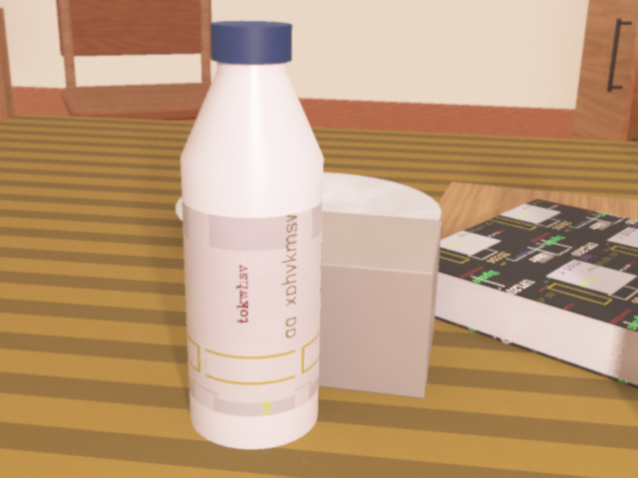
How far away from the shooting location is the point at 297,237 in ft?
0.975

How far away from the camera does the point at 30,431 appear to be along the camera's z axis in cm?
32.8

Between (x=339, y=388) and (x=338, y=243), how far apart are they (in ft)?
0.220

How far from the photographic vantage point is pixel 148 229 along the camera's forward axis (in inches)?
22.70

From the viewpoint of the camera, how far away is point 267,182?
0.933 ft

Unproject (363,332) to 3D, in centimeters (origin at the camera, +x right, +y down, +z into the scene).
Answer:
(2.0, 4.1, 35.4)

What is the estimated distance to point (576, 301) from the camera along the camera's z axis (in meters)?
0.392

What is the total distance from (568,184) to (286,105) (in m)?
0.490

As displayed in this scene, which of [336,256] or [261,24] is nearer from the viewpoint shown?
[261,24]

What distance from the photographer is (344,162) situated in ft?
2.564

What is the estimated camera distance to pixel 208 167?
11.25 inches

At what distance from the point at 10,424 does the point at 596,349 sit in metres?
0.266

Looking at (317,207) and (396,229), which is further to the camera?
(396,229)

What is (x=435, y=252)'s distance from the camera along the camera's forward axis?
0.363 m

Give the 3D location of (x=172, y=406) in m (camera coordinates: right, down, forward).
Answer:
(-0.064, 0.074, 0.349)

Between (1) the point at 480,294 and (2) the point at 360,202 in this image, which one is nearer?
(1) the point at 480,294

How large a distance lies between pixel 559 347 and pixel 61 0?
6.606ft

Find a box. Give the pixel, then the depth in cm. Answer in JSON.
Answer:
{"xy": [377, 302], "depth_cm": 34.8}
